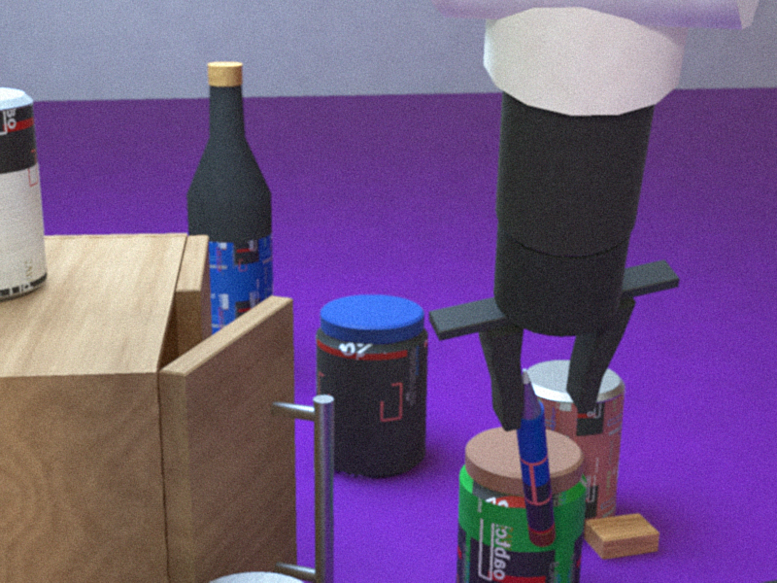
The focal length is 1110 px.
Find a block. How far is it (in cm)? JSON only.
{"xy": [621, 536], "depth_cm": 76.4}
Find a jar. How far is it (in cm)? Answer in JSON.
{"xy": [374, 383], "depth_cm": 84.6}
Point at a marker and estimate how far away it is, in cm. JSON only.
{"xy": [535, 467], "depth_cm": 56.0}
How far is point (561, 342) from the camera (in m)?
1.18
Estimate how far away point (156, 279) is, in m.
0.66
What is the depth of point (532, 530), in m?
0.60
